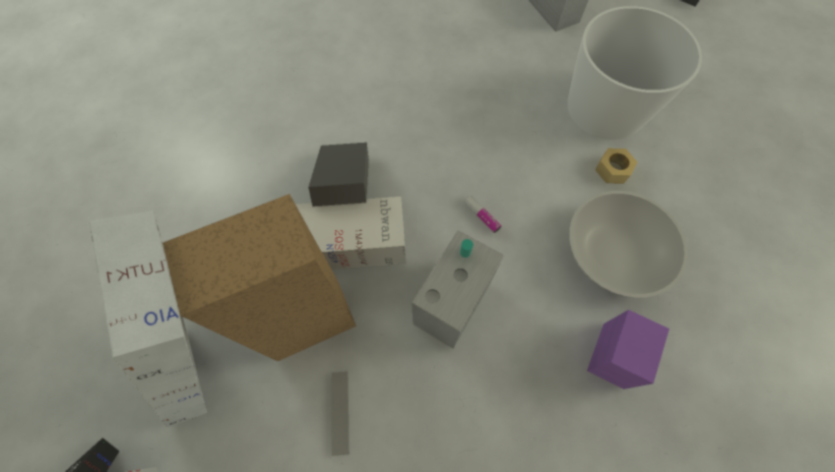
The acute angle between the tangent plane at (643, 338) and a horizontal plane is 0 degrees.
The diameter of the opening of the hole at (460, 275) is 11 mm.
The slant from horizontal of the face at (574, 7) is 90 degrees.
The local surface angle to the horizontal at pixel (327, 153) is 32 degrees.
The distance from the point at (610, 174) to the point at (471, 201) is 143 mm.
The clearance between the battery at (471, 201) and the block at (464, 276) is 46 mm.
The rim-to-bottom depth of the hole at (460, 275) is 4 mm.
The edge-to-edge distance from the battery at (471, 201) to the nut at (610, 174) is 123 mm.
